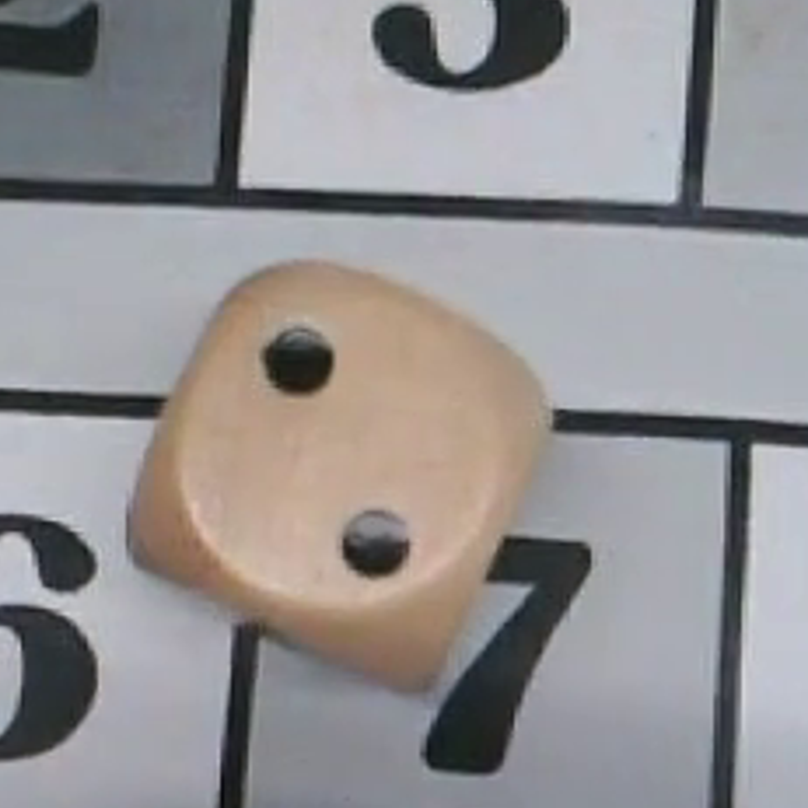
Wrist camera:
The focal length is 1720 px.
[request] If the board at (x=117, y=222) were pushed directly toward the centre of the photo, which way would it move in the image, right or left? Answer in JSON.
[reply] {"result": "right"}
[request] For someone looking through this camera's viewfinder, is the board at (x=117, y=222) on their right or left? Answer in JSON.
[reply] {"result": "left"}
